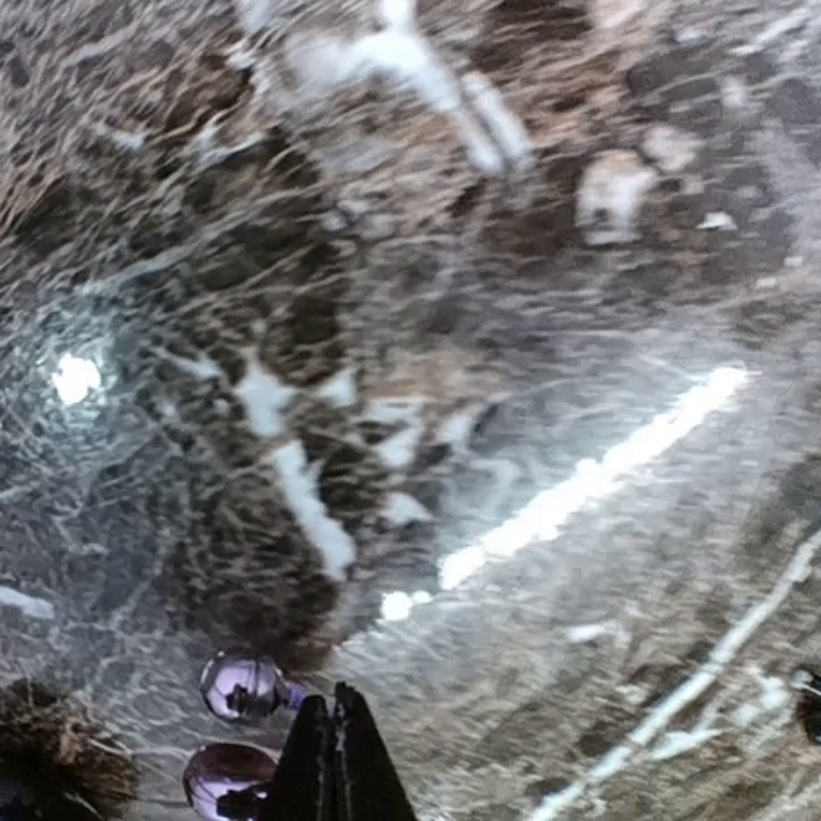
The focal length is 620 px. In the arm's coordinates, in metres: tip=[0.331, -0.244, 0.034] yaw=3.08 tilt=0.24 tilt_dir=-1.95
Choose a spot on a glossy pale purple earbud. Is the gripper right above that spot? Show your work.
Glossy pale purple earbud: pixel (246, 686)
Going straight down, the gripper lands at: (328, 665)
Offset right in the picture ≈ -0.015 m
Offset up in the picture ≈ 0.000 m
Picture right, in the arm's axes = (cos(yaw), sin(yaw)) = (cos(3.08), sin(3.08)) = (-0.998, 0.062)
Picture up, in the arm's axes = (-sin(yaw), cos(yaw)) = (-0.062, -0.998)
Move = offset right × picture right + offset up × picture up = -0.015 × (-0.998, 0.062) + 0.000 × (-0.062, -0.998) = (0.015, -0.001) m
Goal = tip + move = (0.331, -0.244) + (0.015, -0.001) = (0.346, -0.245) m
Length of the move = √(0.015² + (-0.001)²) = 0.015 m
Lined up (within 0.02 m)? 0.015 < 0.02, so yes
